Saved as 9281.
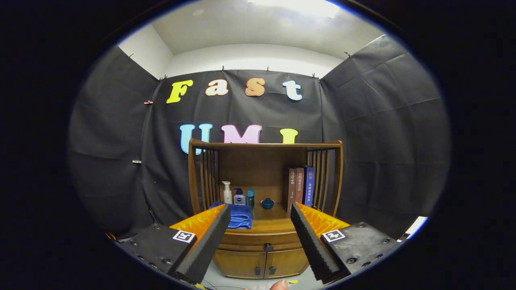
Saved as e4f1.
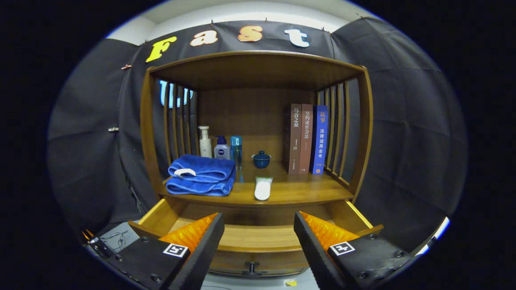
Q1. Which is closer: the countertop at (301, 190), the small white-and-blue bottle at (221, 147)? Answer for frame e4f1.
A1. The countertop

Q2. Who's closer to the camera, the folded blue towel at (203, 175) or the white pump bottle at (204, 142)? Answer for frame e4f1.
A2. The folded blue towel

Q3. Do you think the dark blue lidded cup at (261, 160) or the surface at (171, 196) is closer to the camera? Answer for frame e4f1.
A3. The surface at (171, 196)

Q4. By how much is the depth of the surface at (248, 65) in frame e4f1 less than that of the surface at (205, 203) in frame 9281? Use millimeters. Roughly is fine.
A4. 174 mm

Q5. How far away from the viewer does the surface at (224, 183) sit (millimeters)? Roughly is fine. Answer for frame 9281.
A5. 619 mm

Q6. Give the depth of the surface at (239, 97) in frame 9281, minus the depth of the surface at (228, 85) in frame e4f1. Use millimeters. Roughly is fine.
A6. 634 mm

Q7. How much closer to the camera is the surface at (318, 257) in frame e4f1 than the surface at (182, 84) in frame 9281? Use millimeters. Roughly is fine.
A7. 1047 mm

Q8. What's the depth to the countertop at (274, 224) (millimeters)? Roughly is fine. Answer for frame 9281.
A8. 477 mm

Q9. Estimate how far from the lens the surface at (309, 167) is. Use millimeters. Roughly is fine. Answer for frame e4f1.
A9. 505 mm

